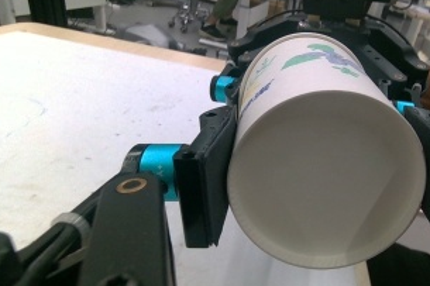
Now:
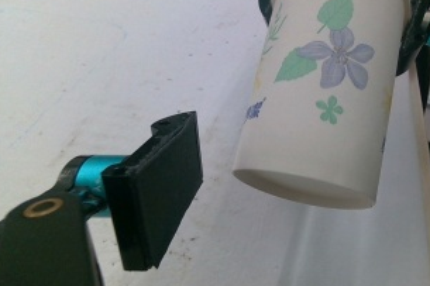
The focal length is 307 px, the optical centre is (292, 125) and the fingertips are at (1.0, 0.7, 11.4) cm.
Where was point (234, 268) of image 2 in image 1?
out of view
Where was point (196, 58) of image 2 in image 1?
[123, 138]
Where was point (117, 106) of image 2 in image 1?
[15, 186]
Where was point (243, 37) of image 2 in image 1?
[177, 120]
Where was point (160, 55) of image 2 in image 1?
[81, 133]
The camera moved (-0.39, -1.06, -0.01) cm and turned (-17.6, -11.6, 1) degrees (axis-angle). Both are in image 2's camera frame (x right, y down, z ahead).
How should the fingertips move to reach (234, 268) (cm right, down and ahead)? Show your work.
Match in image 1: out of view, so can't triangulate
Depth ≈ 17.5 cm
Right of the camera = (x - centre x) × depth / focal length = (234 - 292) × 17.5 / 307 = -3.3 cm
Down from the camera = (y - centre y) × depth / focal length = (268 - 125) × 17.5 / 307 = 8.2 cm
From the fingertips = (right, down, depth) - fingertips = (-3.3, 8.2, 17.5) - (1.0, 0.7, 11.4) = (-4.3, 7.5, 6.1) cm
Would the fingertips close on that exact spot? no
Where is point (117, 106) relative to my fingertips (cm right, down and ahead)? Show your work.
Match in image 1: (15, 186)
Lens distortion: small, but there's too little parallax to triangulate reliably
Depth ≈ 25.6 cm
Right of the camera = (x - centre x) × depth / focal length = (117 - 292) × 25.6 / 307 = -14.6 cm
Down from the camera = (y - centre y) × depth / focal length = (106 - 125) × 25.6 / 307 = -1.6 cm
From the fingertips = (right, down, depth) - fingertips = (-14.6, -1.6, 25.6) - (1.0, 0.7, 11.4) = (-15.6, -2.3, 14.2) cm
Would the fingertips close on that exact spot? no
